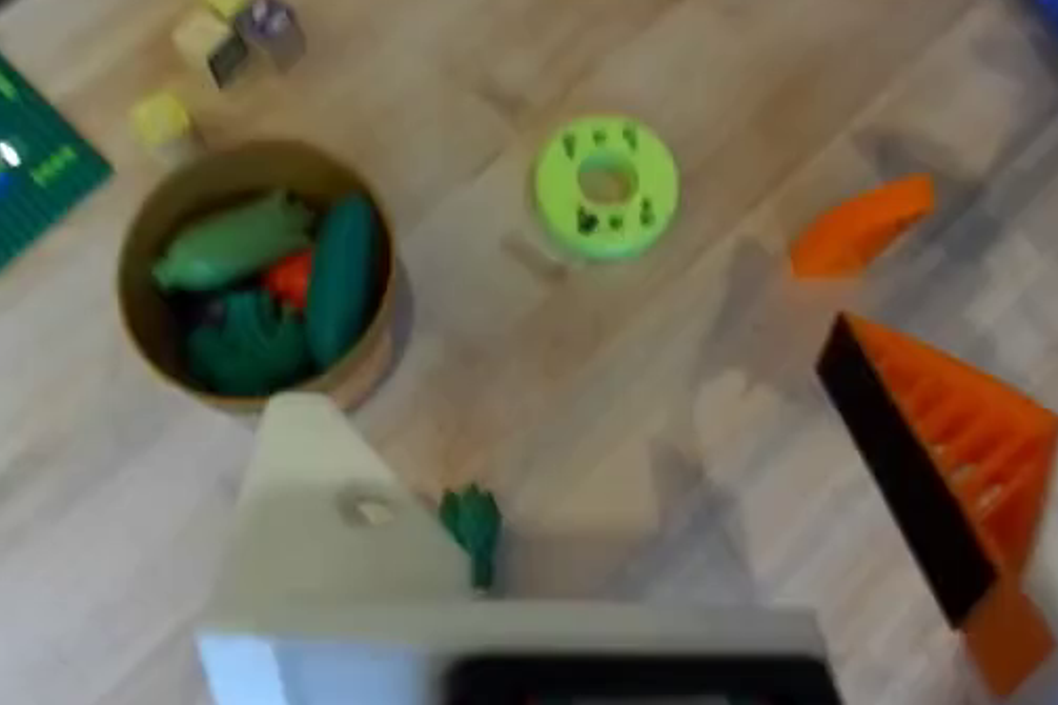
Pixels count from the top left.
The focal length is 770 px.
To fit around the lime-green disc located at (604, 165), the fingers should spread 9.1 cm.
